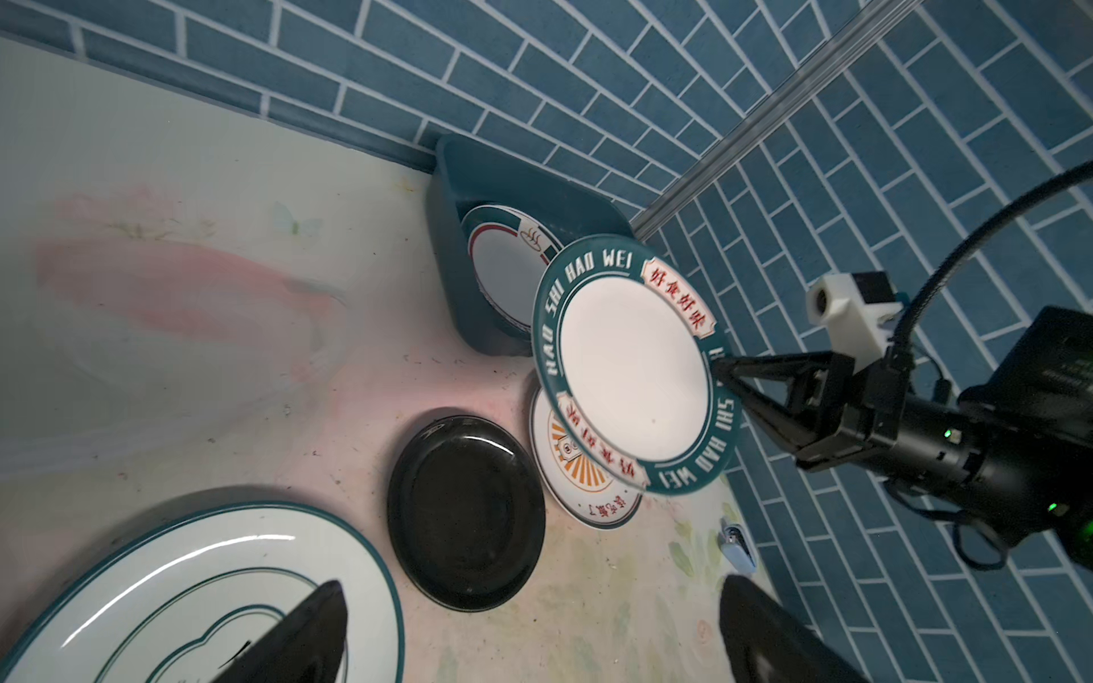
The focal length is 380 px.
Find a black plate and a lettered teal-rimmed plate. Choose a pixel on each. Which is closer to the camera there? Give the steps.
Black plate: pixel (464, 492), depth: about 33.8 cm
Lettered teal-rimmed plate: pixel (628, 340), depth: about 27.8 cm
Depths: 27.8 < 33.8
Closer to the camera: lettered teal-rimmed plate
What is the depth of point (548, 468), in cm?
41.7
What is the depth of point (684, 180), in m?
0.719
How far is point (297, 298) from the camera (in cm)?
32.6
